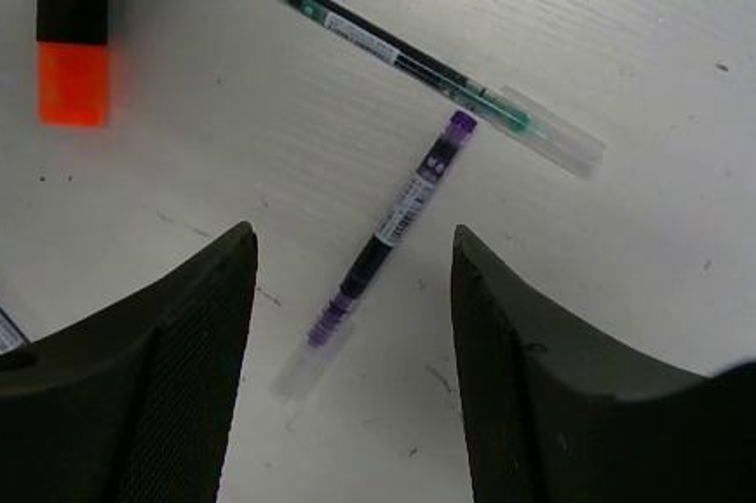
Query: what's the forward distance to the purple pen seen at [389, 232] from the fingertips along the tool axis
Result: 6.4cm
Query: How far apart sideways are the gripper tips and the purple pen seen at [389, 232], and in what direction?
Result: 0.9cm right
